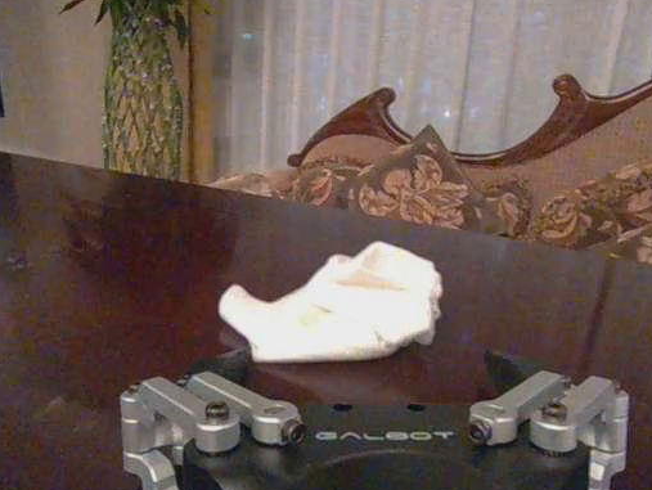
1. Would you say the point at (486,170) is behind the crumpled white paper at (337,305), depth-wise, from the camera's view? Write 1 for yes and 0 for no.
1
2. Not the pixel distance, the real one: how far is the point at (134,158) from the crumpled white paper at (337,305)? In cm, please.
196.1 cm.
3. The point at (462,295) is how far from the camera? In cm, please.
30.0 cm.
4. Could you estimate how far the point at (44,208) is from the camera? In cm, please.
43.2 cm.
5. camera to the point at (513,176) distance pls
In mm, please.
1452 mm.
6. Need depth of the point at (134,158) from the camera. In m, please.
1.998 m.
